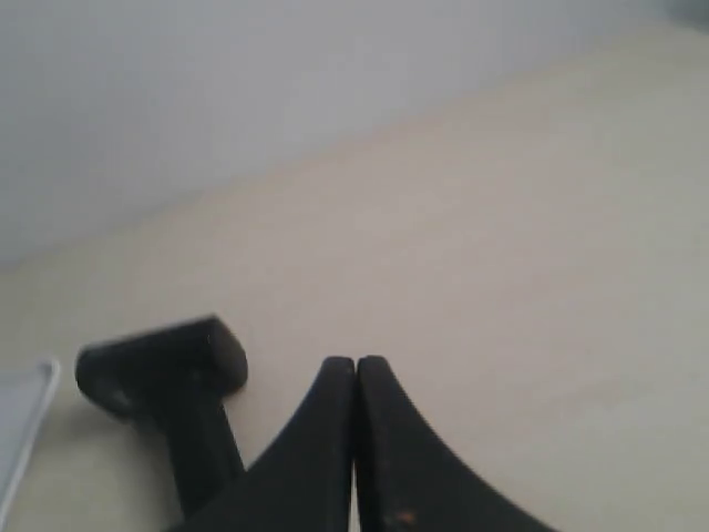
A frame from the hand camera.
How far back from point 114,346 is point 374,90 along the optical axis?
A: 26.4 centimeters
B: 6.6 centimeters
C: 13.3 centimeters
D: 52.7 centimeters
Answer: A
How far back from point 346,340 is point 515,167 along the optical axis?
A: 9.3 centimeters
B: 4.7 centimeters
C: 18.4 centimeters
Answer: A
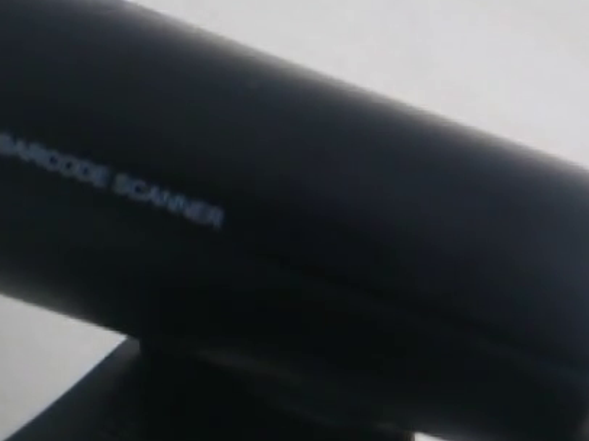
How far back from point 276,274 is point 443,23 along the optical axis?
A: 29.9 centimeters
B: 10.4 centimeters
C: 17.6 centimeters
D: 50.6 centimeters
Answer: C
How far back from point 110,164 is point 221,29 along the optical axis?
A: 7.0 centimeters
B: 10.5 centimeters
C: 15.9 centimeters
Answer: C
